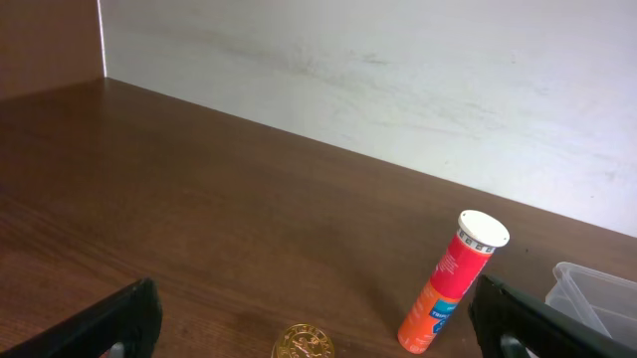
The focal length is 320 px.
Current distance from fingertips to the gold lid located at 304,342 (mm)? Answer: 193 mm.
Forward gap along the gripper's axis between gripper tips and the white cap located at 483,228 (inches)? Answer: 4.2 in.
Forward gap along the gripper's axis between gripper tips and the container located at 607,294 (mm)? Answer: 133 mm.
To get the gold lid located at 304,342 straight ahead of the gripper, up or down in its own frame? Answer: Down.
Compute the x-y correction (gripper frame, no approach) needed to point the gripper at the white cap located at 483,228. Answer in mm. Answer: Right: 109 mm, down: 51 mm.
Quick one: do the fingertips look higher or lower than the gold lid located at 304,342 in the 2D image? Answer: Higher.
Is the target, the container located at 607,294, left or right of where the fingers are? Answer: Right.
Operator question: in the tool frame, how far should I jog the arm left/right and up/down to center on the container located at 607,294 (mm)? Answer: Right: 248 mm, down: 138 mm.
